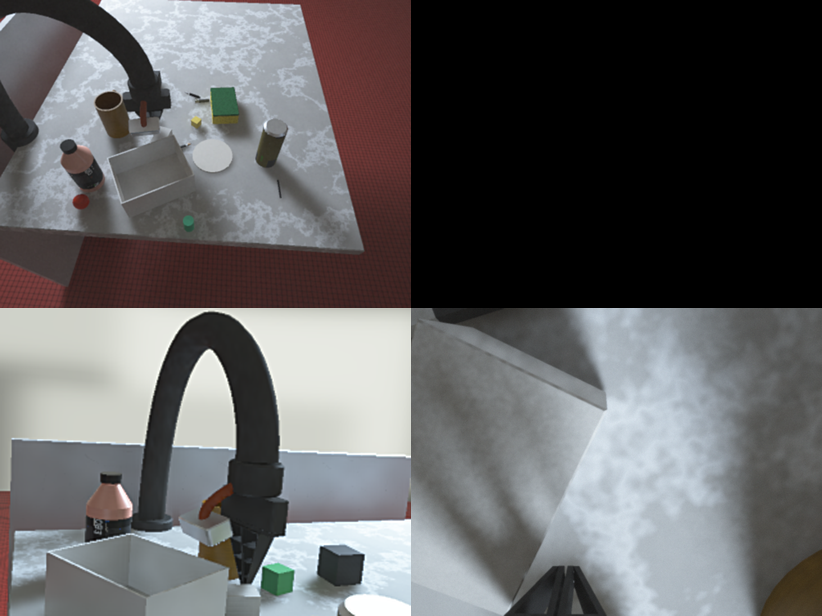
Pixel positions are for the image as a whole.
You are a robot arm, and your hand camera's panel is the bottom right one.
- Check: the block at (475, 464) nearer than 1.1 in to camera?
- no
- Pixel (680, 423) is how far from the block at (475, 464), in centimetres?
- 5.6 cm or so.
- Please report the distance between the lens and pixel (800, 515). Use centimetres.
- Roughly 10.5 cm from the viewpoint.
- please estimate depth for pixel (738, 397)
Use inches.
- Roughly 3.6 in from the viewpoint.
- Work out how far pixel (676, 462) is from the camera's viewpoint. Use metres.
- Pixel (676, 462) sits about 0.097 m away.
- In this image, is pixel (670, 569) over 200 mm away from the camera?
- no
